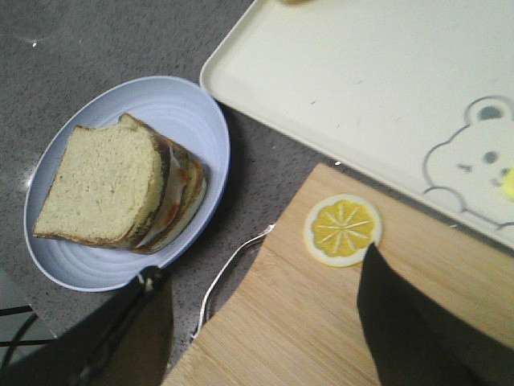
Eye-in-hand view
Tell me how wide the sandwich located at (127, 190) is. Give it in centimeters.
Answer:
10.5 cm
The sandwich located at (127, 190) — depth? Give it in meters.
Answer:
0.323 m
